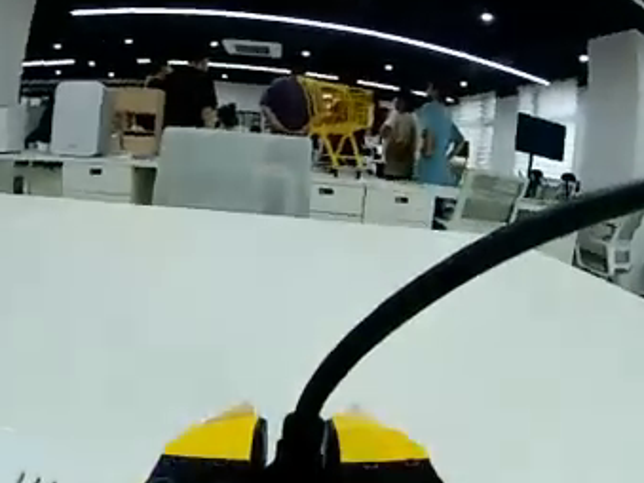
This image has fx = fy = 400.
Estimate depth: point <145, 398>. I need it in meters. Relative to the camera, point <145, 398> sits at a depth of 0.168m.
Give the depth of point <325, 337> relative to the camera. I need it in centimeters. The distance from the camera to point <325, 337> is 27.0cm.
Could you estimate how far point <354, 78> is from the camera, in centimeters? In camera coordinates, point <354, 78> has a depth of 535.2cm.
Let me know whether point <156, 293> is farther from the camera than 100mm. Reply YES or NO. YES.
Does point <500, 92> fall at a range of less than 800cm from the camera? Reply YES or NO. YES.
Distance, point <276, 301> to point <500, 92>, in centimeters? The distance separating point <276, 301> and point <500, 92> is roughly 655.1cm.
